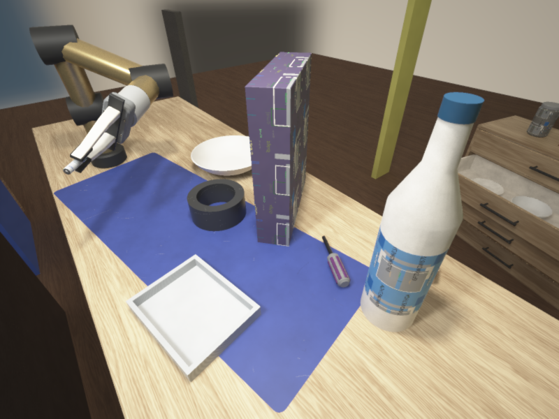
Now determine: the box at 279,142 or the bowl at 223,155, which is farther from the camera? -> The bowl
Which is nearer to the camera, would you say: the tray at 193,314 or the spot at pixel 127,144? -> The tray at 193,314
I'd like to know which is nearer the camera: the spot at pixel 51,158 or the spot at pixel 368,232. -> The spot at pixel 368,232
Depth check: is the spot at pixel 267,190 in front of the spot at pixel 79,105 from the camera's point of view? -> Yep
